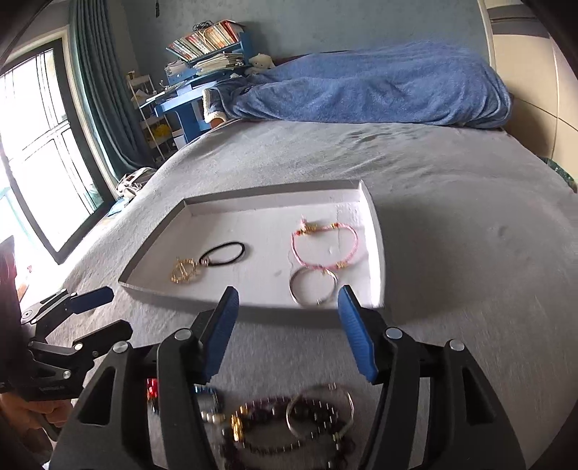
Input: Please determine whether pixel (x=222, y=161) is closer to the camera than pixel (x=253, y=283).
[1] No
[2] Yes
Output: [1]
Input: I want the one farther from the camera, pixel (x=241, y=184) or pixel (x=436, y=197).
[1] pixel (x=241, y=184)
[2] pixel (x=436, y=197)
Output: [1]
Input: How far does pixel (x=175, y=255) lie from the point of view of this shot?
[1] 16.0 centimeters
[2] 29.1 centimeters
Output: [2]
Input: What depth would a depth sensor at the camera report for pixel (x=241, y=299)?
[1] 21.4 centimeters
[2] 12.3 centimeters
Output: [1]
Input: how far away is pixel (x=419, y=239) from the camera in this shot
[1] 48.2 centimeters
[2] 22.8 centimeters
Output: [2]
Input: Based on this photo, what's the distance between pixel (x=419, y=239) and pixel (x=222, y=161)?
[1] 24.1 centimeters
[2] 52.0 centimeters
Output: [2]
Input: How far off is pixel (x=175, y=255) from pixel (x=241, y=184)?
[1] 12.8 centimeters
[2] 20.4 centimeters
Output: [2]
